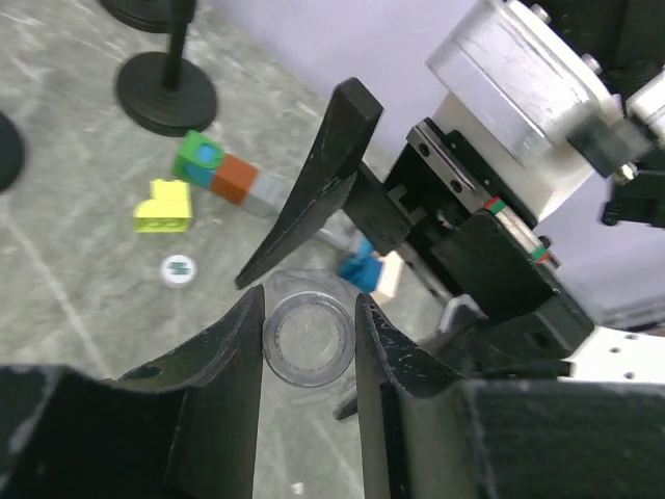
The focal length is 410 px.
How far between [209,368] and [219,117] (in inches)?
17.83

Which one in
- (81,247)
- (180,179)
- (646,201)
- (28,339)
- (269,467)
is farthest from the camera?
(180,179)

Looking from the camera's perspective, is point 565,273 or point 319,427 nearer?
point 319,427

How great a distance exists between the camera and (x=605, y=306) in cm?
66.6

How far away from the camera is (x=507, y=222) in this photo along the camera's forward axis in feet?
0.507

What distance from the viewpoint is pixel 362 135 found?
0.533 ft

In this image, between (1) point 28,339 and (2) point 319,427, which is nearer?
(2) point 319,427

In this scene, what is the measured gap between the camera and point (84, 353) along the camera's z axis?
0.324 m

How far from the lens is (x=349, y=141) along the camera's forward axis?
6.54 inches

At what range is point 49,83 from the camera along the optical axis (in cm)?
40.2

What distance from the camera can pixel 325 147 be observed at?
0.177m

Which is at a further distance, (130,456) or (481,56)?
(481,56)

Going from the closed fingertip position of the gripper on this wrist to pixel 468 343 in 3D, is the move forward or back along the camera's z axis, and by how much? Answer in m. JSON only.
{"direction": "forward", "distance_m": 0.022}

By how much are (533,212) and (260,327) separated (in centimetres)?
11.1

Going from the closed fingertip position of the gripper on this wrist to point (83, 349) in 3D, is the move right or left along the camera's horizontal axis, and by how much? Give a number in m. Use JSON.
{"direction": "left", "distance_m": 0.194}

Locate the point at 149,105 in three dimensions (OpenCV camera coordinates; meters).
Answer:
(-0.191, -0.154, 0.424)

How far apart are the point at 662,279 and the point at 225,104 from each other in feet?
2.154

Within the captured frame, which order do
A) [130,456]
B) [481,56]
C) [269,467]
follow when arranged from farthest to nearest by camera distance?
1. [481,56]
2. [269,467]
3. [130,456]

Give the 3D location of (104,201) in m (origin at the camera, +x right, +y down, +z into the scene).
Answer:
(-0.213, -0.048, 0.380)

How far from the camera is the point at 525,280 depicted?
15.6 cm

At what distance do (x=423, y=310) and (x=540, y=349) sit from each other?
351mm

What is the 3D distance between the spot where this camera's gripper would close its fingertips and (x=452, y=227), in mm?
82

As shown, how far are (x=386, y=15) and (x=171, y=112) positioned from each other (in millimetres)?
286

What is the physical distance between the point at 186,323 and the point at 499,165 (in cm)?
30.6

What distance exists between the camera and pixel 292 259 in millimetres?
445

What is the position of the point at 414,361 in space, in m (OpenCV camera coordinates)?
(0.018, 0.024, 0.088)

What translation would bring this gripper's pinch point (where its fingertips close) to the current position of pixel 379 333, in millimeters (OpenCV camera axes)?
(19, 4, -43)
